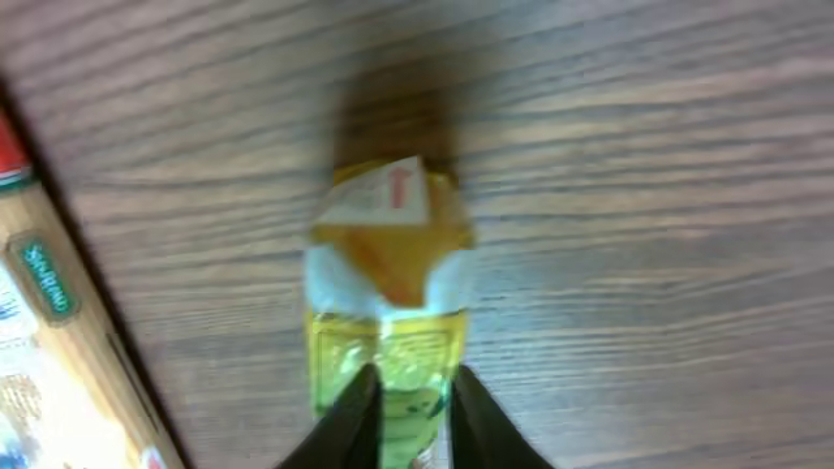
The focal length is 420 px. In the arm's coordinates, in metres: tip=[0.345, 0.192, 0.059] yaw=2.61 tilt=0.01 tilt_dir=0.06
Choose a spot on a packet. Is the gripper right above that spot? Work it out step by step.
Packet: at (388, 255)
Spot straight below the gripper: (412, 387)
Offset right in the picture ≈ -0.006 m
Offset up in the picture ≈ 0.028 m
Picture right, in the arm's axes = (cos(yaw), sin(yaw)) = (cos(2.61), sin(2.61)) = (-0.862, 0.507)
Picture up, in the arm's axes = (-sin(yaw), cos(yaw)) = (-0.507, -0.862)
Move = offset right × picture right + offset up × picture up = -0.006 × (-0.862, 0.507) + 0.028 × (-0.507, -0.862) = (-0.009, -0.027) m
Goal = tip + move = (0.345, 0.192) + (-0.009, -0.027) = (0.336, 0.165) m
Distance to move = √((-0.009)² + (-0.027)²) = 0.028 m
Lined up (within 0.02 m)? 0.028 ≥ 0.02, so no
